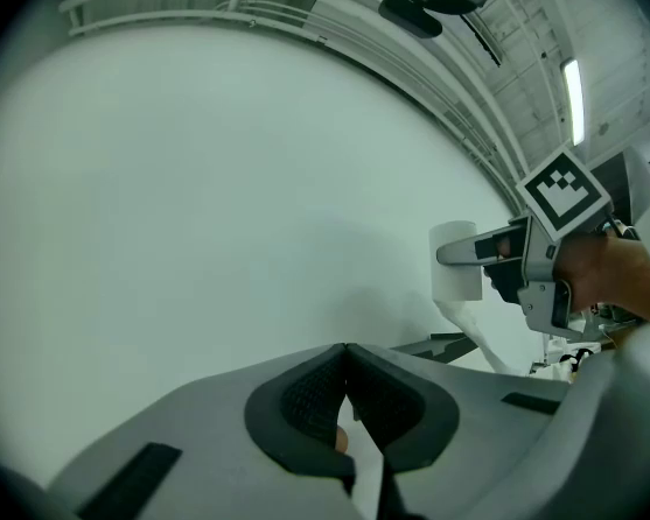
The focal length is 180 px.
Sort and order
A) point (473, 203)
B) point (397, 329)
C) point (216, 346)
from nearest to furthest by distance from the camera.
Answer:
1. point (216, 346)
2. point (397, 329)
3. point (473, 203)

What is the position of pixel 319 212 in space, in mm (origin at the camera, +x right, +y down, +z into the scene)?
(-9, -71, 260)

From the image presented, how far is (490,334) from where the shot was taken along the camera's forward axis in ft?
1.28

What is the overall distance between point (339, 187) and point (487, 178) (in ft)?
7.28

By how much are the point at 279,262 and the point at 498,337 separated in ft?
2.38

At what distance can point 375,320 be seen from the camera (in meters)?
0.24

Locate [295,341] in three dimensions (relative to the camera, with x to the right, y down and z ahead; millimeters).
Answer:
(-34, 92, 190)

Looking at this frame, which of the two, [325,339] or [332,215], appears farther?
[332,215]

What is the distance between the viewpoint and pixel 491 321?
41.1 centimetres

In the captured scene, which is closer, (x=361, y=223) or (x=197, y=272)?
(x=197, y=272)

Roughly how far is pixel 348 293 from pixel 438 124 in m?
1.78

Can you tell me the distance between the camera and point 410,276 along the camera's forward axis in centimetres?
29.6

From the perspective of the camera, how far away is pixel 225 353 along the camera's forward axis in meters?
0.16

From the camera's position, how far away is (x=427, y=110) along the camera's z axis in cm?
102.4

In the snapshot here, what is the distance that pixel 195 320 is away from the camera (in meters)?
0.16

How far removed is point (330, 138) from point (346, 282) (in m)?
0.32

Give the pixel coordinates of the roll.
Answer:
(456, 285)

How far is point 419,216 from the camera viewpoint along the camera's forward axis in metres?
0.38
